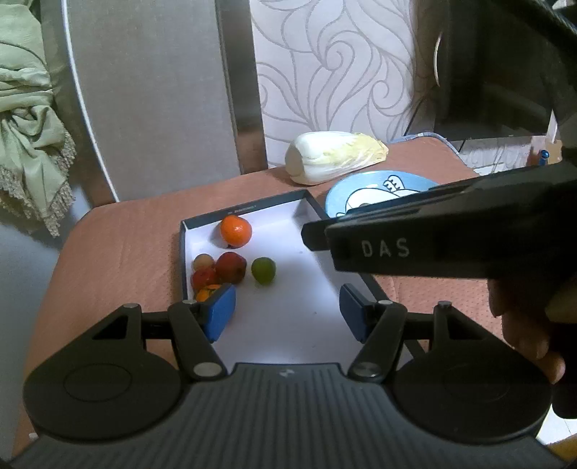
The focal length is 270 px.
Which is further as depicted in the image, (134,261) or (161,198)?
(161,198)

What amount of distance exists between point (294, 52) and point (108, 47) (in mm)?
371

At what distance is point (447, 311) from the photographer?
0.278ft

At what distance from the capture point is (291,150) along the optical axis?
0.423m

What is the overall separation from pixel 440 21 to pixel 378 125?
38.1 centimetres

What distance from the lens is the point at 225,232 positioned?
32.1 centimetres

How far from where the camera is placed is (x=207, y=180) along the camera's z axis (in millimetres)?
541

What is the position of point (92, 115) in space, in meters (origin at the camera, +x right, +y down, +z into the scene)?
(-0.370, -0.209, 0.376)

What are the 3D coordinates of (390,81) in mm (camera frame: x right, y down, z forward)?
(256, -367, 576)

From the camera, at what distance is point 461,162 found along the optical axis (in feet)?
1.678

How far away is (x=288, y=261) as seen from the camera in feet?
1.043

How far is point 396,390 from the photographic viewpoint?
0.050 meters

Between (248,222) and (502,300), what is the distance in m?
0.294

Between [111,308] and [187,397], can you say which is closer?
[187,397]

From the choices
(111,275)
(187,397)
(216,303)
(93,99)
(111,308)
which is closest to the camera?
(187,397)

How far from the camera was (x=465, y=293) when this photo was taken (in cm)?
25.6

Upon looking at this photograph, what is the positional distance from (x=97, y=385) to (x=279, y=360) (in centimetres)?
19.8

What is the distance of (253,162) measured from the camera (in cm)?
54.2

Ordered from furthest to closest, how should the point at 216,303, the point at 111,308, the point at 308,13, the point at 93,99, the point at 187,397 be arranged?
the point at 308,13 > the point at 93,99 > the point at 111,308 > the point at 216,303 > the point at 187,397

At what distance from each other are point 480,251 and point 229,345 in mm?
231

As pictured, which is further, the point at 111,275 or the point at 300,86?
the point at 300,86

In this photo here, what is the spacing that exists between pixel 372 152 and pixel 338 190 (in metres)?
0.138

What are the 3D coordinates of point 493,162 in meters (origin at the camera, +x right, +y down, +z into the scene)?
(0.886, -0.279, 0.893)
